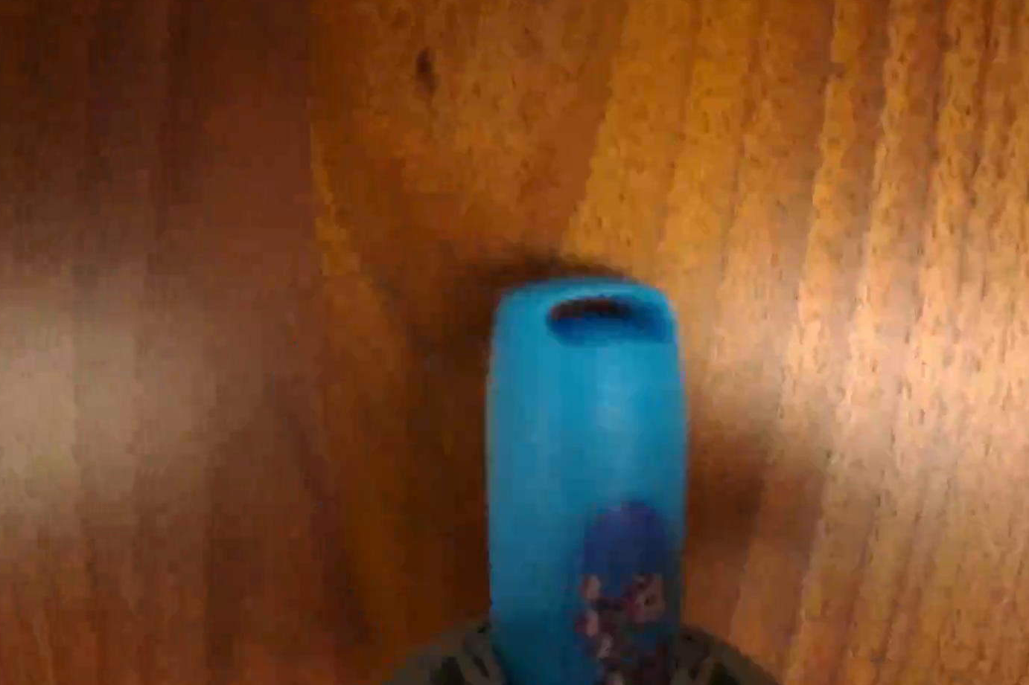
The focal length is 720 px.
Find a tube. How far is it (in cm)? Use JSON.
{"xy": [585, 448], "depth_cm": 8.4}
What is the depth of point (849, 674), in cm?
12.3
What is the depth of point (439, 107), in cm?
10.0
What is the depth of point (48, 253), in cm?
10.5
